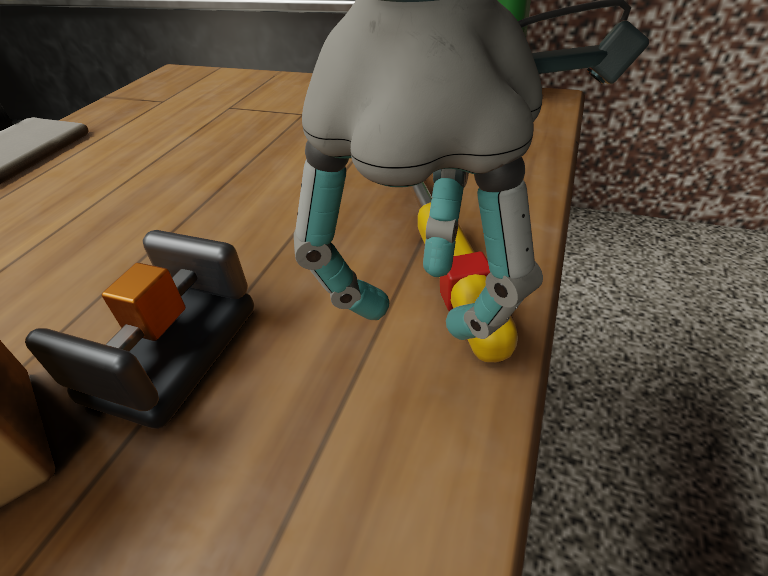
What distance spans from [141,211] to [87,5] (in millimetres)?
1218

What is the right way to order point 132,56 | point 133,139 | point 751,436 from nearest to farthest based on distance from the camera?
point 133,139 < point 751,436 < point 132,56

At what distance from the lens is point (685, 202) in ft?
5.76

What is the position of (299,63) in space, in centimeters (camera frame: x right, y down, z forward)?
(-23.9, -63.5, 136.8)

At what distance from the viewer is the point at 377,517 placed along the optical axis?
11.97 inches

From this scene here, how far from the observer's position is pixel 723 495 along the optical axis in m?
1.06

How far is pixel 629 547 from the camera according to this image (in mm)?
993

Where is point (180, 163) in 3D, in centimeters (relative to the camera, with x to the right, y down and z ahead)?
(-28.7, -17.5, 68.1)

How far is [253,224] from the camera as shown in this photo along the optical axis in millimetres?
556

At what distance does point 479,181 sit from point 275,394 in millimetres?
239

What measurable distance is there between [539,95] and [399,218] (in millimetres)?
315

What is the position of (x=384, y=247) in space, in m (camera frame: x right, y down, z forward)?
(0.001, -0.043, 0.509)

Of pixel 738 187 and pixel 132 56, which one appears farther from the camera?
pixel 738 187

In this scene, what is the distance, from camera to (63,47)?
5.299 ft

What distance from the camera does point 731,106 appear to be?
151.5cm

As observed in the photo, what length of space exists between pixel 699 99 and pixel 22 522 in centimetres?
188.8

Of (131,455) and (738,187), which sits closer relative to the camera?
(131,455)

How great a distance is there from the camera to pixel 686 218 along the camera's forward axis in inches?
70.57

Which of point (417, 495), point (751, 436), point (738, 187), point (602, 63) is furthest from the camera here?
point (738, 187)

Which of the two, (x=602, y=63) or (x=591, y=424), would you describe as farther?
(x=591, y=424)

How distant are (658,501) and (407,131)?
1.17m

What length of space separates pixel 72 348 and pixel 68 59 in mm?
1778

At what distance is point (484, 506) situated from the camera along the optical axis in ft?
1.00
